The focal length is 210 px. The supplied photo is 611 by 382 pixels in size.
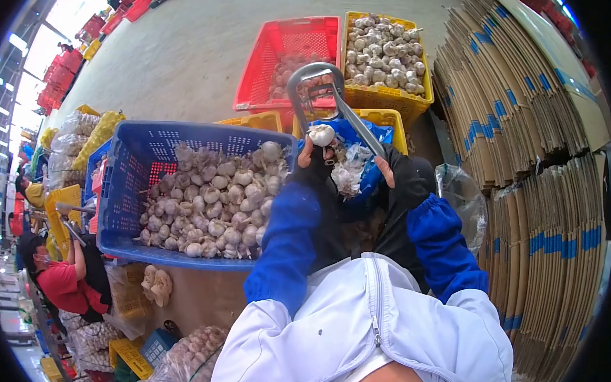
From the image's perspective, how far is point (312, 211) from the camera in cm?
41.3

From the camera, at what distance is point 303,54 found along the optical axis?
103.8cm

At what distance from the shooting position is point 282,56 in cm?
108.1

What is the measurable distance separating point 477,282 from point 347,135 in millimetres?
565

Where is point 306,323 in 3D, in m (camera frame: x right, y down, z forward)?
(0.003, 0.164, 0.225)

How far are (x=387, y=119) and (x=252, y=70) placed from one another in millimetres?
645

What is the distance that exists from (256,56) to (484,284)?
3.825 ft

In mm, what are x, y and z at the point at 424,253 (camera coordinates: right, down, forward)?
(225, 117, 341)

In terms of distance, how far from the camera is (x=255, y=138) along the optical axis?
2.082ft

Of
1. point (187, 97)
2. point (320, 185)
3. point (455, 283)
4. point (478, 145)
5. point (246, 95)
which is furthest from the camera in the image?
point (187, 97)

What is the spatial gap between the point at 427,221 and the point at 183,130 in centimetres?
67.0

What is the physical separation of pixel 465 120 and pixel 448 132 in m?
0.166

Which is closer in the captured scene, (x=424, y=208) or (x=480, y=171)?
(x=424, y=208)

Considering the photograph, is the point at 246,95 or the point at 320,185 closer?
the point at 320,185

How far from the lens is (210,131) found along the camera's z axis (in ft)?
1.944

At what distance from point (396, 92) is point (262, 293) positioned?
794mm

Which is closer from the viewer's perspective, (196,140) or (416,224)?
(416,224)

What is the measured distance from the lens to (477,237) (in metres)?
0.408

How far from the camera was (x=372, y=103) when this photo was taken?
0.835 metres

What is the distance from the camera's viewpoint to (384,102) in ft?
2.684

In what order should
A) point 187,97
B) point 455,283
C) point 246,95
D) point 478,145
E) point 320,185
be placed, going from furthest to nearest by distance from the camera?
point 187,97 > point 246,95 > point 478,145 > point 320,185 > point 455,283

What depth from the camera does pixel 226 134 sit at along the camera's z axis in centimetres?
61.2

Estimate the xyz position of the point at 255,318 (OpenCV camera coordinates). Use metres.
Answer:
(-0.069, 0.179, 0.253)
